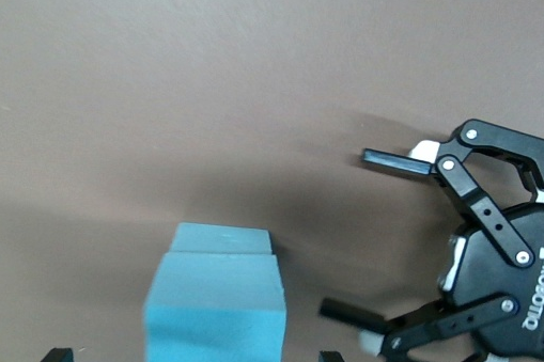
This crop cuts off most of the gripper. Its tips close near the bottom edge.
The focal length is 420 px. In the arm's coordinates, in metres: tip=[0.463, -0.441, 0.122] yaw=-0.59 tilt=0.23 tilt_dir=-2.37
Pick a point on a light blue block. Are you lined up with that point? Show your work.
Light blue block: pixel (204, 238)
Going straight down, the gripper lands at: (202, 326)
Gap right in the picture ≈ -0.006 m
Gap up in the picture ≈ 0.006 m
Picture right, in the arm's axes = (cos(yaw), sin(yaw)) = (cos(-0.59), sin(-0.59)) = (0.831, -0.556)
Picture up, in the arm's axes = (-sin(yaw), cos(yaw)) = (0.556, 0.831)
Move = gap right × picture right + gap up × picture up = -0.006 × (0.831, -0.556) + 0.006 × (0.556, 0.831) = (-0.002, 0.008) m
Target = tip + move = (0.463, -0.441) + (-0.002, 0.008) = (0.461, -0.433) m
Distance to move = √((-0.002)² + 0.008²) = 0.008 m
Lined up (within 0.02 m)? 0.008 < 0.02, so yes
